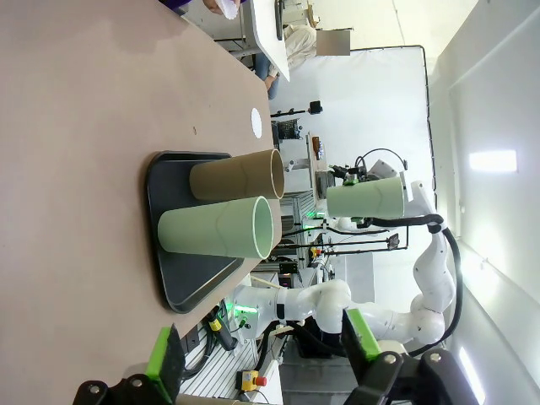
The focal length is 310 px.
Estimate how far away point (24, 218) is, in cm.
22.2
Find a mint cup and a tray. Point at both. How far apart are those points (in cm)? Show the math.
Mint cup: pixel (234, 228), depth ≈ 38.5 cm
Tray: pixel (188, 278), depth ≈ 52.2 cm
Difference across the image ≈ 13.8 cm
Depth difference = 52.2 − 38.5 = 13.7 cm
Straight-line distance = √(difference across the image² + depth difference²) = √(13.8² + 13.7²) = 19.4 cm
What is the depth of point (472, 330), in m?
2.87
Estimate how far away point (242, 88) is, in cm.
85.5
